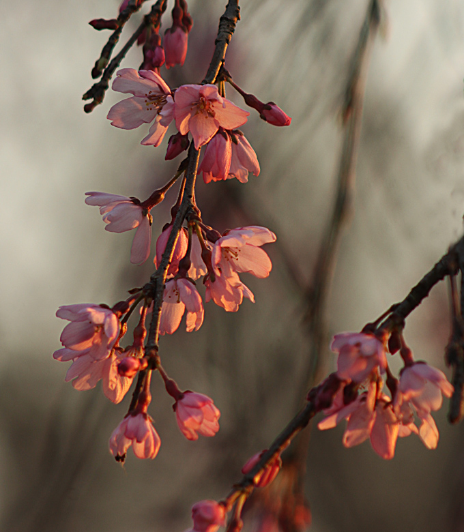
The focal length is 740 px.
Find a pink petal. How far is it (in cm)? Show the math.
Position in the image: (139, 82)
Edge pixels: (114, 80), (168, 87)
Size in pixels = √((168 - 114)² + (87 - 80)²) = 54 px
Real size ≈ 1.7 cm
Depth = focal length × real size / size in pixels = 740 × 1.7 / 54 = 23.3 cm
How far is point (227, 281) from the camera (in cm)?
21.6
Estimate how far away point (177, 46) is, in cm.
30.7
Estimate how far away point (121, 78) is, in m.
0.227
